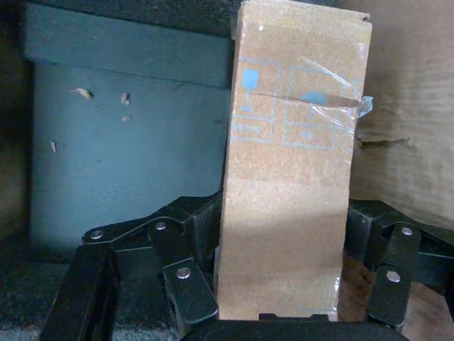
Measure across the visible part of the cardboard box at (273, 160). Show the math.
Actual size ≈ 5.0 cm
Endpoints: (227, 157), (349, 167)
Size in the image = √((349 − 227)² + (167 − 157)²) = 122 px
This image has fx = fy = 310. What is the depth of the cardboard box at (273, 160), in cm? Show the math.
Depth = focal length × actual size ÷ size in the image = 310 × 5.0 ÷ 122 = 12.7 cm
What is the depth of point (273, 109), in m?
0.120
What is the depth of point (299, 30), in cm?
11.8
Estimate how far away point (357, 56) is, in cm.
12.1
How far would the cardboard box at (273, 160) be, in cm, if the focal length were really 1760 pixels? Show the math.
Depth = focal length × actual size ÷ size in the image = 1760 × 5.0 ÷ 122 = 72.1 cm
